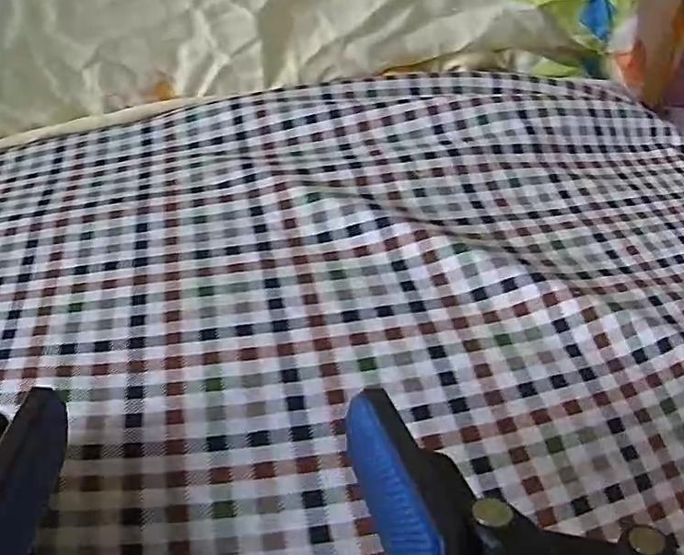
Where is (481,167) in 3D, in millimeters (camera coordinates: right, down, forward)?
(75, -56, 290)

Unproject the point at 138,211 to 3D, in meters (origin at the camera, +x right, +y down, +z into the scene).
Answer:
(-0.098, -0.032, 0.261)

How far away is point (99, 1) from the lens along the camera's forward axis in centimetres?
27.1

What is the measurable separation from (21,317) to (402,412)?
157 millimetres

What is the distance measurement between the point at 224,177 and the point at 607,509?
0.231 metres

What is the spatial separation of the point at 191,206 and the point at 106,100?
0.121 meters

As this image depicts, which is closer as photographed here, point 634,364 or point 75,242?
point 634,364

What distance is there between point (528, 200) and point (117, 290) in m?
0.202

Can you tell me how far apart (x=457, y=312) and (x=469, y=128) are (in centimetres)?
13.4

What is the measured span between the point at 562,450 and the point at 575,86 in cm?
26.7

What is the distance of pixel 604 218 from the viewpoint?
0.268m

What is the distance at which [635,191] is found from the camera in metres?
0.288

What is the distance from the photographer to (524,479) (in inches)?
6.58

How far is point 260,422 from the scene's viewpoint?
181 millimetres

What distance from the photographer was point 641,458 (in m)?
0.171

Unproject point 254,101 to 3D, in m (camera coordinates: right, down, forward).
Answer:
(-0.050, -0.105, 0.325)

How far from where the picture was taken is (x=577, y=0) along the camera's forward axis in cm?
34.4

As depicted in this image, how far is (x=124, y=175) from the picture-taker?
11.38 inches

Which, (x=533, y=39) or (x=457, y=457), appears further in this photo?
(x=533, y=39)

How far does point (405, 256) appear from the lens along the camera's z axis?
9.57 inches

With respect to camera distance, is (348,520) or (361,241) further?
(361,241)

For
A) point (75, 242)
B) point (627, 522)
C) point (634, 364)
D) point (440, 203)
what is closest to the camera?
point (627, 522)

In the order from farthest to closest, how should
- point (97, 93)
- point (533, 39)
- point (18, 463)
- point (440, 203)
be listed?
point (533, 39) > point (97, 93) > point (440, 203) > point (18, 463)
